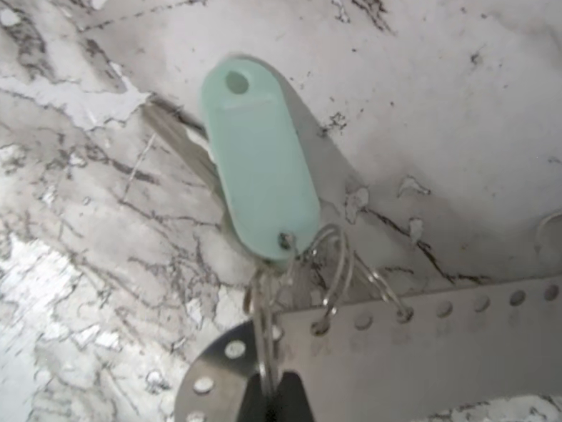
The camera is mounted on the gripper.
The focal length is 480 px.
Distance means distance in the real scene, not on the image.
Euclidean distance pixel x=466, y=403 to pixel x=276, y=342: 6.0cm
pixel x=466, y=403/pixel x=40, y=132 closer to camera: pixel x=40, y=132
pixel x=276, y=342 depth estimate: 13.9cm
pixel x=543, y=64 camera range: 12.7cm
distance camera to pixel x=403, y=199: 13.6cm
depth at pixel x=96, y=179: 13.1cm
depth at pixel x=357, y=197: 13.5cm
